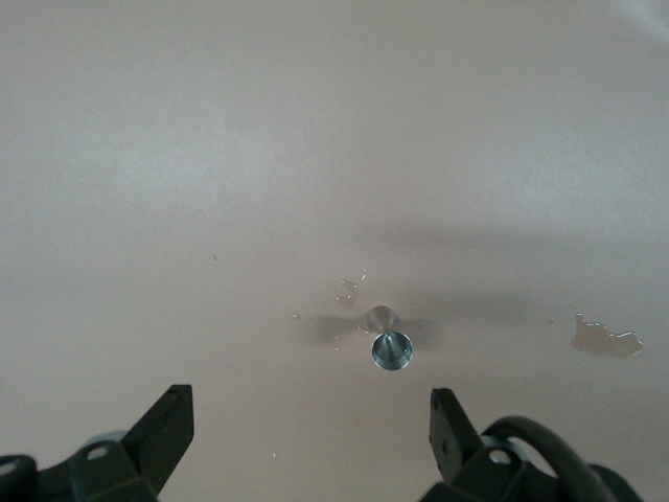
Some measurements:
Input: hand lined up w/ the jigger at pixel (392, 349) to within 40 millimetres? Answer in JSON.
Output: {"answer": false}
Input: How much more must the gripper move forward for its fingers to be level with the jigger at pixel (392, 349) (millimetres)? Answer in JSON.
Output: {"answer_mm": 308}
